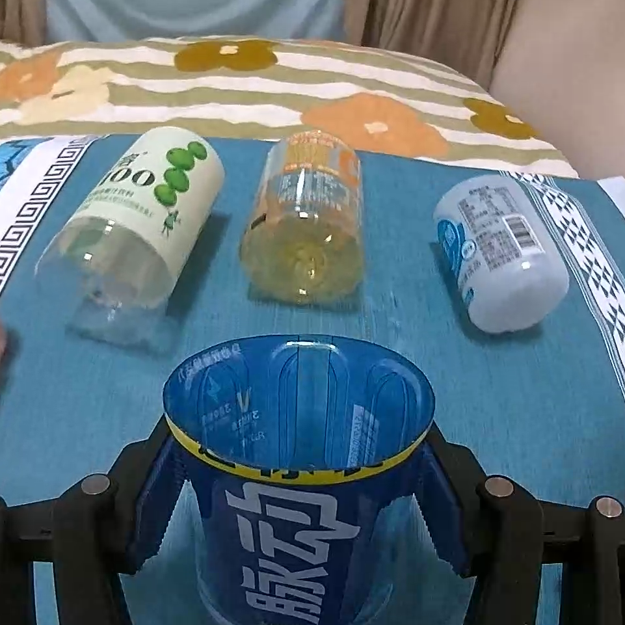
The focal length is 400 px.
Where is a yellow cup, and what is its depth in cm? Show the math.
Position in the image: (306, 226)
Opposite edges: (250, 218), (361, 218)
Apparent size = 361 − 250 = 111 px
Physical size ≈ 5.3 cm
Depth = focal length × physical size ÷ apparent size = 400 × 5.3 ÷ 111 = 19.1 cm
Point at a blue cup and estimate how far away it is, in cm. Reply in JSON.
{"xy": [303, 493], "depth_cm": 6.8}
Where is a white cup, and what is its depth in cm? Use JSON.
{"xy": [498, 252], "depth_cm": 18.0}
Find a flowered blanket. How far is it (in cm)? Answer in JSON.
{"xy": [199, 83], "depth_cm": 75.9}
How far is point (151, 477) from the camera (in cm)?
7.8
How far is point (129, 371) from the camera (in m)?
0.17
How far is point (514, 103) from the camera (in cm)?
106.5
